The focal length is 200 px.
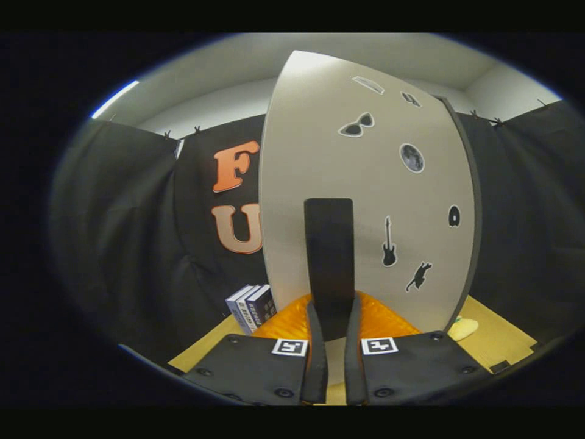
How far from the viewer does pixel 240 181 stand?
1.013m

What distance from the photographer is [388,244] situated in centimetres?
14.9

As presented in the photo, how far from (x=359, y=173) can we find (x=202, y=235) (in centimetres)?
110.9

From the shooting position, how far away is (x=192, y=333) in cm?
95.3

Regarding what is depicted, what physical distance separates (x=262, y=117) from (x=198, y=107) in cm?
98.7

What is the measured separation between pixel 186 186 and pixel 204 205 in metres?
0.237

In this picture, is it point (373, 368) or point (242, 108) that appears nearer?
point (373, 368)

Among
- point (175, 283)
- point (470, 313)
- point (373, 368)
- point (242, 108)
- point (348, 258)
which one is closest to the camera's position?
point (373, 368)

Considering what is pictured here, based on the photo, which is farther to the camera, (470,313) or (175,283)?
(175,283)

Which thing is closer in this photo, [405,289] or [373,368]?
[373,368]

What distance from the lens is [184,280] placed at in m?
1.035

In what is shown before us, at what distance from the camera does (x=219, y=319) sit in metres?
1.037

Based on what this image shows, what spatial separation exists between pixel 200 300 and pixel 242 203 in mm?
729

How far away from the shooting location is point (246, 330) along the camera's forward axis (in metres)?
0.634

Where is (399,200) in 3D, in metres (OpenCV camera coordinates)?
(0.088, -0.019, 0.148)

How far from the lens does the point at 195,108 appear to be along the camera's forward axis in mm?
1459

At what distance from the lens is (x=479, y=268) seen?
71.5 cm

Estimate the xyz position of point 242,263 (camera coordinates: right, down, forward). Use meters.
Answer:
(-0.266, 0.256, 0.997)

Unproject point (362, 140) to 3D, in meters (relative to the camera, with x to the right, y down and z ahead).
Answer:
(0.055, -0.077, 0.147)

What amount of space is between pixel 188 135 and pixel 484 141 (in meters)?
2.002

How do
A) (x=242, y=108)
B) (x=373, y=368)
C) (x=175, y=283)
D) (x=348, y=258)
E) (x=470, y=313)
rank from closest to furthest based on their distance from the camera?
(x=373, y=368) < (x=348, y=258) < (x=470, y=313) < (x=175, y=283) < (x=242, y=108)

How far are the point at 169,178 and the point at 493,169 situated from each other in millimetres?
2046

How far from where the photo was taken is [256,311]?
0.606 metres
